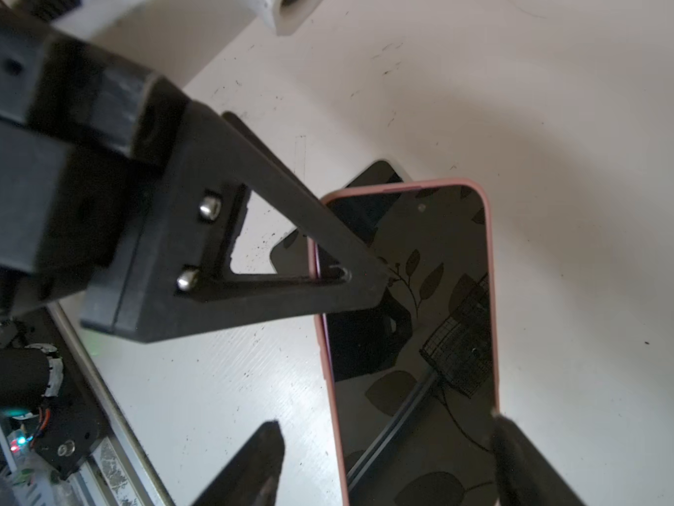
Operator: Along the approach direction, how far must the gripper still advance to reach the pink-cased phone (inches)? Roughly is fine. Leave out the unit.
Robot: 3
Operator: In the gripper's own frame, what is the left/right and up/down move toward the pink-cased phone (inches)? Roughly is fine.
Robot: right 0, then up 2
